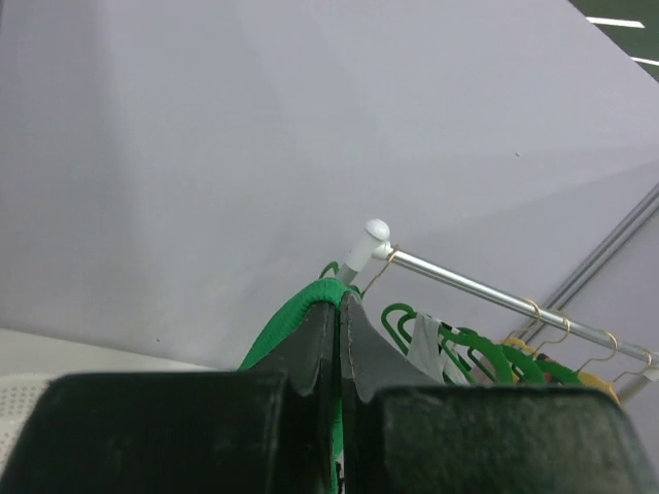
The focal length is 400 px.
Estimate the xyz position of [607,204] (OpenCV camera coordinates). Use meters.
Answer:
(0.605, -0.096, 0.884)

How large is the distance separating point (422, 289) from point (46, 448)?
91.6cm

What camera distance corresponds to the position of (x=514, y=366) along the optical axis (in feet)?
1.95

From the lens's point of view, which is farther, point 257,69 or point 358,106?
point 358,106

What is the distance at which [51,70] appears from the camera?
0.54m

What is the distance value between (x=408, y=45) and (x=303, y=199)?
302 mm

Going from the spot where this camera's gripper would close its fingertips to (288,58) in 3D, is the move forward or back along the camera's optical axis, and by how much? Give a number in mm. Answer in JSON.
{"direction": "forward", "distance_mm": 443}

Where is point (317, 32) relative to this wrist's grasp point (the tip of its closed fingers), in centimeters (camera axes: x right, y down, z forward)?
(-2.6, -33.1, 43.0)

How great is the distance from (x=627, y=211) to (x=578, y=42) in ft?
1.46

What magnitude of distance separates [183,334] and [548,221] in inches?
32.46

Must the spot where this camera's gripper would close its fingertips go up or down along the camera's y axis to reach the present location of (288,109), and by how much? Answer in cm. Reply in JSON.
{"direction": "up", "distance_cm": 23.7}

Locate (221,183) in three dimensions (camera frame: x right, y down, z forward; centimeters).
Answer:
(-19.1, -10.8, 68.1)

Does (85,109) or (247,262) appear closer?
(85,109)

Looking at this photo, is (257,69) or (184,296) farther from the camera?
(184,296)

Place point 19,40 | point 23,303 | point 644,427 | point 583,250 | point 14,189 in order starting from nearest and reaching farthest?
point 19,40 → point 14,189 → point 23,303 → point 644,427 → point 583,250

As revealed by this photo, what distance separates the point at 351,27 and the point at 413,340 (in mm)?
501

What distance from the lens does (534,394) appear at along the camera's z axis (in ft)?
0.11

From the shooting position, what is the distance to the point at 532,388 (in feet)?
0.11

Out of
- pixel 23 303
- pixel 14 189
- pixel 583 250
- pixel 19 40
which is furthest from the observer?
pixel 583 250

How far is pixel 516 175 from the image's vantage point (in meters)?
0.79

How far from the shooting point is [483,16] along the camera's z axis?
0.61 metres

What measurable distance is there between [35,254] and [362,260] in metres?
0.59

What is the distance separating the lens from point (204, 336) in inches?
33.89

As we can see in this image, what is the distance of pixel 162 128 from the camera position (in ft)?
2.01

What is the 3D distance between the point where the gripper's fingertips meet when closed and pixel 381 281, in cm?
73.5

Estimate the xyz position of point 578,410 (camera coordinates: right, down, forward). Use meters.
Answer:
(0.019, 0.013, 0.032)

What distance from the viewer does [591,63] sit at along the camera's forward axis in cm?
69.0
